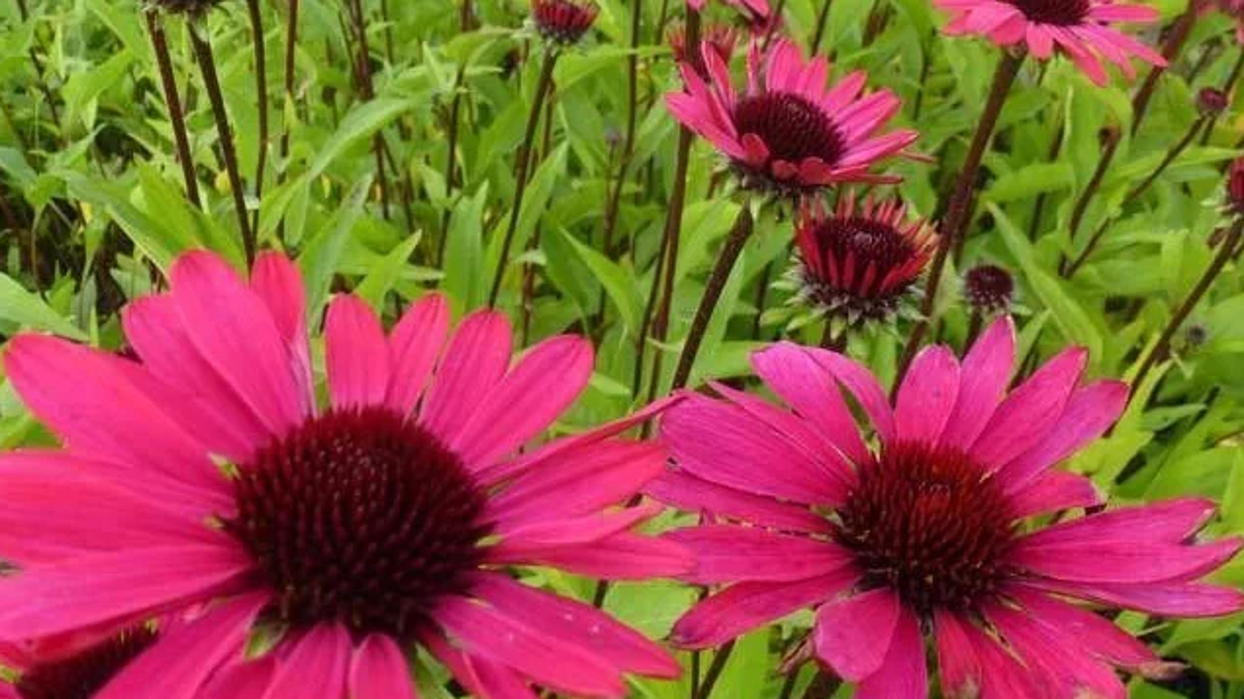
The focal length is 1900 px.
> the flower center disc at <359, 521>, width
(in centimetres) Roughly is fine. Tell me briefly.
Close to 4 cm.
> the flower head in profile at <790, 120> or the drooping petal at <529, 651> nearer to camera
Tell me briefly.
The closer one is the drooping petal.
